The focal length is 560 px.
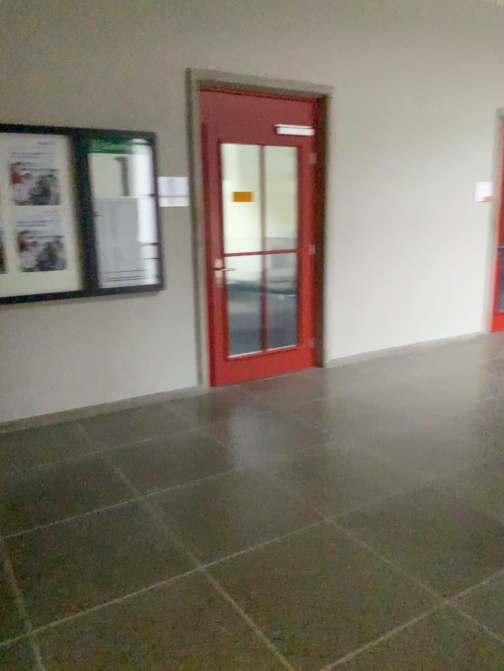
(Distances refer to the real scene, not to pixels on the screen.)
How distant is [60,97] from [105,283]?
1.25 m

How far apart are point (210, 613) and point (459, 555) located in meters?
1.08

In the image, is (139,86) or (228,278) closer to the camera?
(139,86)

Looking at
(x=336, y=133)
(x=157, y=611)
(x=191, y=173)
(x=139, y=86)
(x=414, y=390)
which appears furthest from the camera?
(x=336, y=133)

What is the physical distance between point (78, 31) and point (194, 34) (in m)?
0.84

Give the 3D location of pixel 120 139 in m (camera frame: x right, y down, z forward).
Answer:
(-0.90, -1.32, 3.88)

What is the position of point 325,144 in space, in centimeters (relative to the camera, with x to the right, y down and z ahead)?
(64, -159, 481)

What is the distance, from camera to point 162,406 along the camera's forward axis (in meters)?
4.20

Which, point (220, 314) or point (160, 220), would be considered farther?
point (220, 314)

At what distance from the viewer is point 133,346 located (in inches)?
165

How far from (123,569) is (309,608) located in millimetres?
781

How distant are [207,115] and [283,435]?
2.45 meters

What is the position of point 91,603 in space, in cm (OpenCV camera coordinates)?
(-60, 104, 210)

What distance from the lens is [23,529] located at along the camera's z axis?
2590mm

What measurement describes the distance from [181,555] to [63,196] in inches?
98.4

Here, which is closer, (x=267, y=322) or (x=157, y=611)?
(x=157, y=611)

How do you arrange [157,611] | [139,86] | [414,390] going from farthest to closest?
[414,390]
[139,86]
[157,611]

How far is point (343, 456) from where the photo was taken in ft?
10.9

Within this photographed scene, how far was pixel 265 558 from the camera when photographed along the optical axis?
236 centimetres

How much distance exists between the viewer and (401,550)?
2.40 meters

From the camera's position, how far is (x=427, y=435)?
11.8 feet

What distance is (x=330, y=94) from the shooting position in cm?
469

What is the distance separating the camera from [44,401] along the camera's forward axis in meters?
3.92
